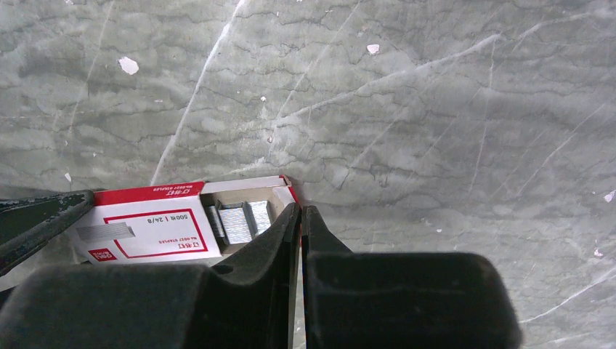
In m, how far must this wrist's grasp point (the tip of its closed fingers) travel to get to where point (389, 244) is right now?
0.052

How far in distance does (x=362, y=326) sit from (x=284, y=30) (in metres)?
0.113

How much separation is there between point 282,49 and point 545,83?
0.106m

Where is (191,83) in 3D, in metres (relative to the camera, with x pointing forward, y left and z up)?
(0.129, 0.050, 0.037)

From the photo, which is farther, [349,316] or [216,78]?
[216,78]

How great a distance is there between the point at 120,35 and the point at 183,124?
0.041 m

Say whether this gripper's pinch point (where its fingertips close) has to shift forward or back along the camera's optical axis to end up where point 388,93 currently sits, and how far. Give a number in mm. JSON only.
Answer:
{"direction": "back", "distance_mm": 20}

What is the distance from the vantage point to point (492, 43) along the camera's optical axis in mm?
119

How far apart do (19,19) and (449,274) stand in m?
0.169

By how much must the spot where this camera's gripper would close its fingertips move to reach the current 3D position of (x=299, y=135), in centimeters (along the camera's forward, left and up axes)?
(-1.1, 0.0, 3.5)

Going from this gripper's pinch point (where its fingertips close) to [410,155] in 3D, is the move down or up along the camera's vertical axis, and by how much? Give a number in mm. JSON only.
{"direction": "up", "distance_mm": 26}

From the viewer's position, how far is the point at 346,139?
13.9 cm

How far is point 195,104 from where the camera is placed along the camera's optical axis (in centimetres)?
13.3

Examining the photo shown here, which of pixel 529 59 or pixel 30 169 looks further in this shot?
pixel 30 169

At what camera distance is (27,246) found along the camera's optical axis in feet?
0.403

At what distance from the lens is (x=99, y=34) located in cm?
12.1

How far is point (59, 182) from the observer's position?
154 mm

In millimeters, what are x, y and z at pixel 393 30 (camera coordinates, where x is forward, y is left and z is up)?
(118, -30, 53)

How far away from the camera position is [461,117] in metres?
0.132

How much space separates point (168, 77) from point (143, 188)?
0.056 meters

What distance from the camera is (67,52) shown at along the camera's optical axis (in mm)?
125

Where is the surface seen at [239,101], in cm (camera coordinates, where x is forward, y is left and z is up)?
(13.2, 3.1, 3.0)

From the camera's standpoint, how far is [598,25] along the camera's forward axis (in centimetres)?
11.5

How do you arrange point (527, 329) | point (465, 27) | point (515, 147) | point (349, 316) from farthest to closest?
point (527, 329) → point (515, 147) → point (465, 27) → point (349, 316)

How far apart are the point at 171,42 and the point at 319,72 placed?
0.194 feet

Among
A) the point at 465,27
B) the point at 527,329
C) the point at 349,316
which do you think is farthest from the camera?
the point at 527,329

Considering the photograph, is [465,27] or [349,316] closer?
[349,316]
